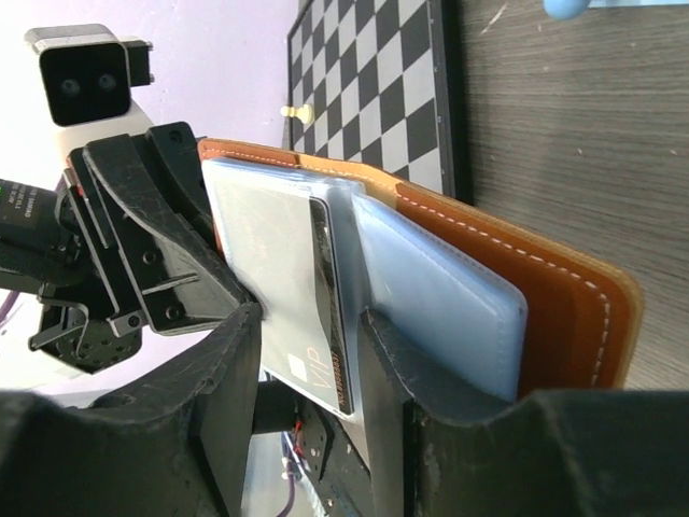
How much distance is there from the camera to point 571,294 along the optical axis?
0.092 metres

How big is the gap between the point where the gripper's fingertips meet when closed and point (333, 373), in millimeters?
28

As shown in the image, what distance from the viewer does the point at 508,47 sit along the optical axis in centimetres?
28.3

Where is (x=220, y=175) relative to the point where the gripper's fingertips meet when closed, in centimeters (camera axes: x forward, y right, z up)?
(1.2, -3.2, 4.7)

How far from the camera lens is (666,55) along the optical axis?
202 millimetres

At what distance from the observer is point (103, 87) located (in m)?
0.232

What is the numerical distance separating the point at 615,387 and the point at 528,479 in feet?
0.219

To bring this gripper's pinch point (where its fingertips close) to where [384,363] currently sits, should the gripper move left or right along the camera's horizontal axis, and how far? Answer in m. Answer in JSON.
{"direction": "right", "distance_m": 0.020}

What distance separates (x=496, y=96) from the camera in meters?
0.292

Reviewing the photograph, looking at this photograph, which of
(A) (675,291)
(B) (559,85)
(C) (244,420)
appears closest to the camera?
(C) (244,420)

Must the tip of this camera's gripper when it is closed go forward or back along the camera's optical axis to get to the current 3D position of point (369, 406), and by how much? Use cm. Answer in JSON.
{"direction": "back", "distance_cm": 3.5}

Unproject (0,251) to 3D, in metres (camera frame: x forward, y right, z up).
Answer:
(0.257, -0.200, 0.004)

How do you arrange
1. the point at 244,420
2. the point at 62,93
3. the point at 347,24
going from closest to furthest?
the point at 244,420 < the point at 62,93 < the point at 347,24

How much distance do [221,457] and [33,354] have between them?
330 millimetres

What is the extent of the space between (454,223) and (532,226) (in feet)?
0.569

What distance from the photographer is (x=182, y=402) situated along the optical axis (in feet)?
0.225

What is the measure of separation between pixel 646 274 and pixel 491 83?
15.1 centimetres

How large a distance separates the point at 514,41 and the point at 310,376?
0.231m

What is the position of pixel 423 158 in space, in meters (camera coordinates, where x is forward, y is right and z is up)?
(0.325, 0.054, 0.069)

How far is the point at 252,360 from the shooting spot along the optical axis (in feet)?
0.414

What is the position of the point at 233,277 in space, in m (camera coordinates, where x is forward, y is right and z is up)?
(0.184, -0.045, -0.008)

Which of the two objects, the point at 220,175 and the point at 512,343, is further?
the point at 220,175

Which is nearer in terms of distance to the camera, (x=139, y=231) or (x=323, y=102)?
(x=139, y=231)

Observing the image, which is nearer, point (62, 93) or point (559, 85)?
point (62, 93)

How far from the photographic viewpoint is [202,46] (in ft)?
2.199

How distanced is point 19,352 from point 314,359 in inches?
11.67

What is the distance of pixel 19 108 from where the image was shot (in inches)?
24.00
